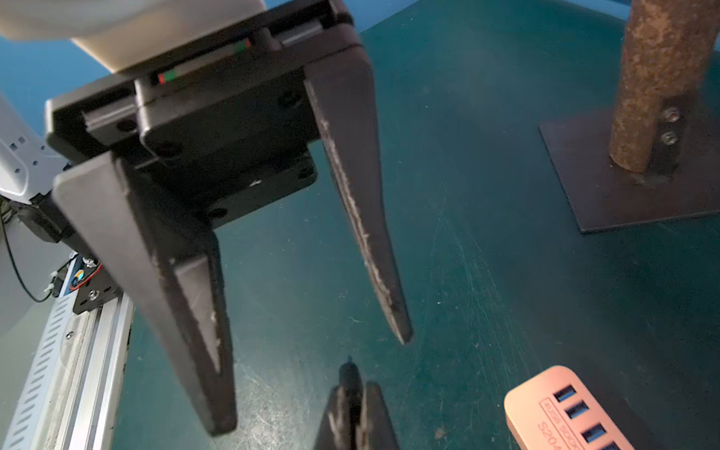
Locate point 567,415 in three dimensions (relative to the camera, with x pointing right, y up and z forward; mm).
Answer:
(123, -105, 233)

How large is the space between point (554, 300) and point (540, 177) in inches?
5.18

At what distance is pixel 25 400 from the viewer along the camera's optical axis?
432 mm

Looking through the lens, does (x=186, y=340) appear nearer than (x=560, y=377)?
Yes

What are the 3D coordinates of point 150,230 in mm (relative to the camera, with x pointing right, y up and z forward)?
(-63, -1, 109)

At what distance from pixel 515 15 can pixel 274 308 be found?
1.847 feet

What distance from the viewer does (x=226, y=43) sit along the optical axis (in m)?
0.118

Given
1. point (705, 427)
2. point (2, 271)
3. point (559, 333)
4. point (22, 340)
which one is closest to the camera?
point (705, 427)

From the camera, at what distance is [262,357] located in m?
0.363

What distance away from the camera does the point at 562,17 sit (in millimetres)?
544

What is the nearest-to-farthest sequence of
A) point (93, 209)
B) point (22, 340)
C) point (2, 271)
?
point (93, 209) → point (22, 340) → point (2, 271)

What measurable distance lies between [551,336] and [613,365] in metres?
0.039

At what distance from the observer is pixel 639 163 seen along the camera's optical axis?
1.097 feet

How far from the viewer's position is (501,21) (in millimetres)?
599

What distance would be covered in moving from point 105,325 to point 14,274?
0.320 m

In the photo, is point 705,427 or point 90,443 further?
point 90,443

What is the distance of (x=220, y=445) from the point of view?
324mm

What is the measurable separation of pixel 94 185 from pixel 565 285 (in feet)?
1.061

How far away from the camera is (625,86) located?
0.995 ft

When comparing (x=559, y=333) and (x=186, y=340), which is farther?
(x=559, y=333)

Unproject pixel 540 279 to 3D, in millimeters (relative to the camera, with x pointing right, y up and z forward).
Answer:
(151, -41, 319)

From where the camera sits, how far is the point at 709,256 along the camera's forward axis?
0.288 m

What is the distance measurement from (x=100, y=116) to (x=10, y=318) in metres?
0.641
